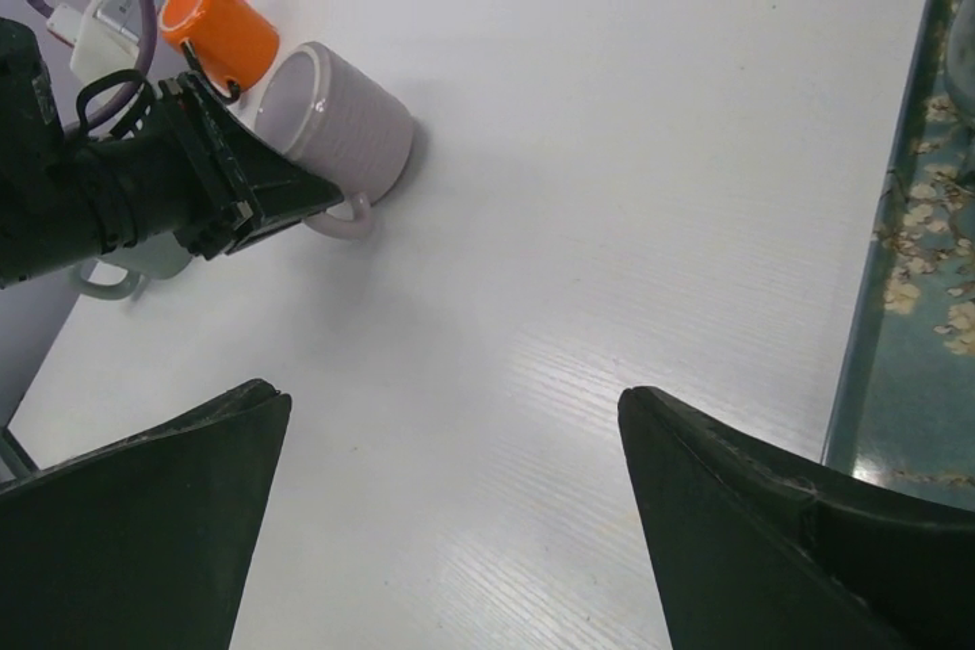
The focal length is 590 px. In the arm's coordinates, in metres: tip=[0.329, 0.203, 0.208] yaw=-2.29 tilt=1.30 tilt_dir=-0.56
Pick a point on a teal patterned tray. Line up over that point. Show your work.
Teal patterned tray: pixel (922, 312)
Spot straight below the gripper: (638, 478)
Error right in the picture ≈ 0.140 m
Error up in the picture ≈ 0.068 m
Picture right, in the arm's axes = (cos(yaw), sin(yaw)) = (cos(-2.29), sin(-2.29)) = (-0.659, -0.752)
Picture up, in the arm's axes = (-sin(yaw), cos(yaw)) = (0.752, -0.659)
Move = error right · picture right + error up · picture up = 0.140 · (-0.659, -0.752) + 0.068 · (0.752, -0.659) = (-0.041, -0.150) m
Goal = tip + move = (0.329, 0.203) + (-0.041, -0.150) = (0.288, 0.053) m
Distance to move = √((-0.041)² + (-0.150)²) = 0.156 m
Lined up before moving (within 0.02 m)? 0.156 ≥ 0.02, so no
